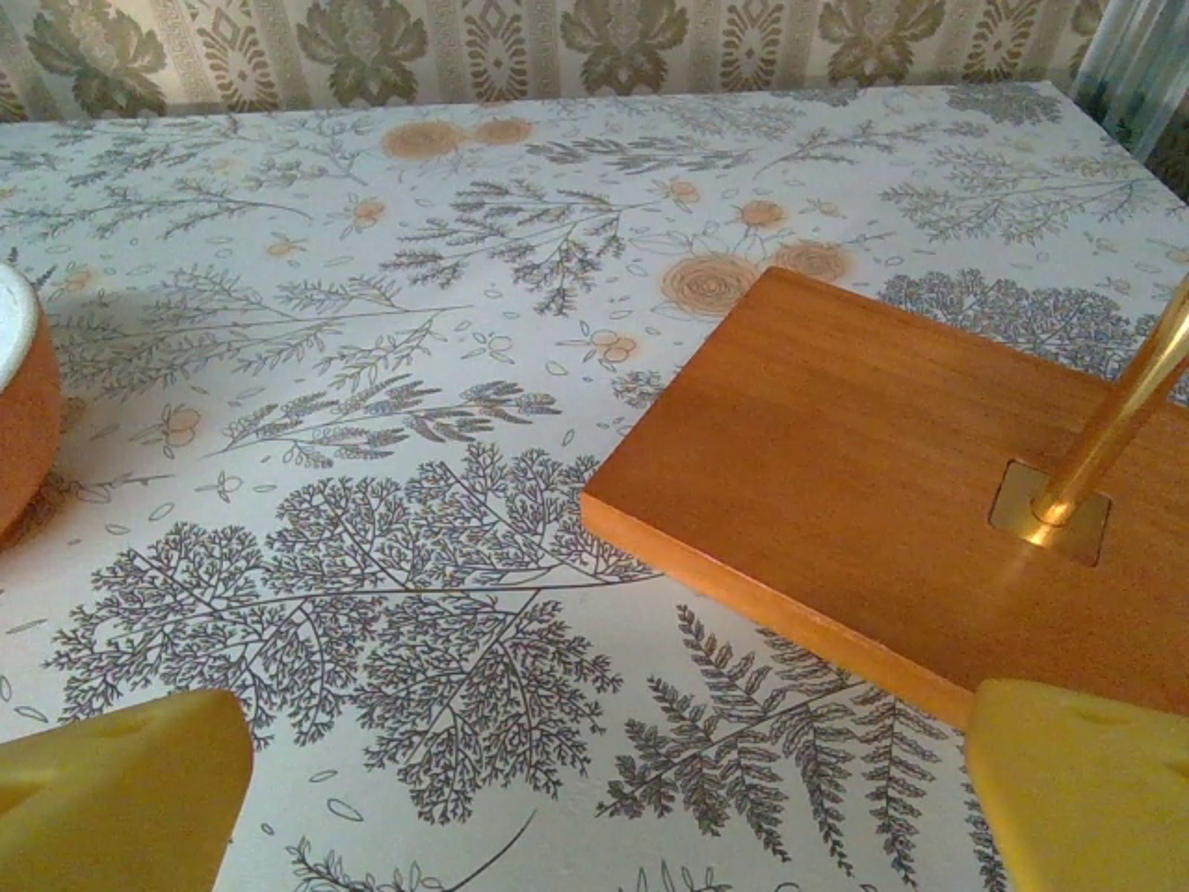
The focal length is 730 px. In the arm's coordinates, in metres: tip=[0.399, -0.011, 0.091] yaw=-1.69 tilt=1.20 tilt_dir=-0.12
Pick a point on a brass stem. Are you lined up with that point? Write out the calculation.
Brass stem: pixel (1117, 419)
Where the gripper would land, going straight down: (615, 873)
Error right in the picture ≈ 0.115 m
Error up in the picture ≈ 0.074 m
Picture right, in the arm's axes = (cos(yaw), sin(yaw)) = (cos(-1.69), sin(-1.69)) = (-0.119, -0.993)
Picture up, in the arm's axes = (-sin(yaw), cos(yaw)) = (0.993, -0.119)
Move = error right * picture right + error up * picture up = 0.115 * (-0.119, -0.993) + 0.074 * (0.993, -0.119) = (0.060, -0.123) m
Goal = tip + move = (0.399, -0.011) + (0.060, -0.123) = (0.459, -0.134) m
Length of the move = sqrt(0.060^2 + (-0.123)^2) = 0.137 m
Lined up (within 0.02 m)? 0.137 >= 0.02, so no
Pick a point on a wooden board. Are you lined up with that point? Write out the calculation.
Wooden board: pixel (875, 484)
Where the gripper would land, going straight down: (615, 873)
Error right in the picture ≈ 0.072 m
Error up in the picture ≈ 0.086 m
Picture right, in the arm's axes = (cos(yaw), sin(yaw)) = (cos(-1.69), sin(-1.69)) = (-0.119, -0.993)
Picture up, in the arm's axes = (-sin(yaw), cos(yaw)) = (0.993, -0.119)
Move = error right * picture right + error up * picture up = 0.072 * (-0.119, -0.993) + 0.086 * (0.993, -0.119) = (0.077, -0.082) m
Goal = tip + move = (0.399, -0.011) + (0.077, -0.082) = (0.476, -0.093) m
Length of the move = sqrt(0.077^2 + (-0.082)^2) = 0.112 m
Lined up (within 0.02 m)? 0.112 >= 0.02, so no
